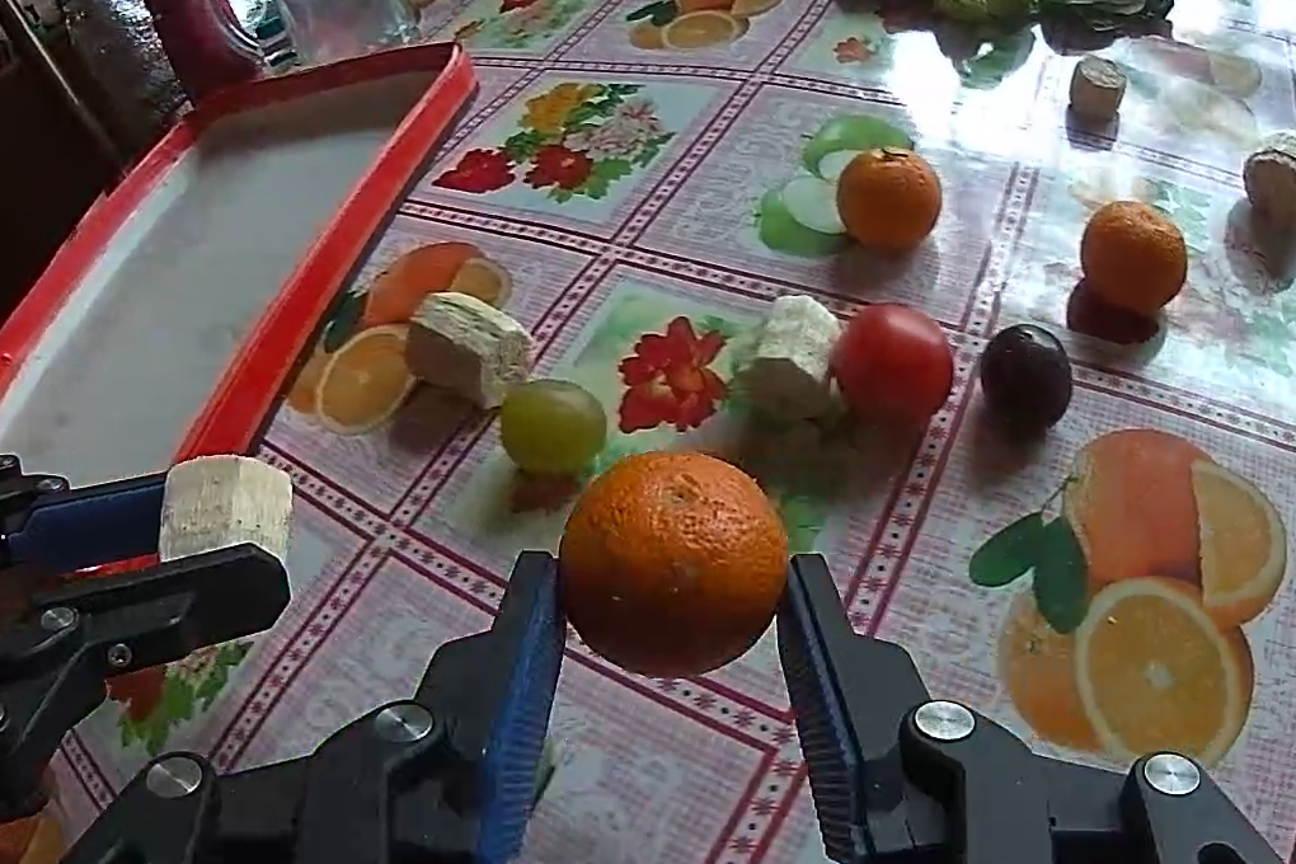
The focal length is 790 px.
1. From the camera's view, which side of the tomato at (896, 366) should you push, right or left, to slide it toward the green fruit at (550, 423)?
right
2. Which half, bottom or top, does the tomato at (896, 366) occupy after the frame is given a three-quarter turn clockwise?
top
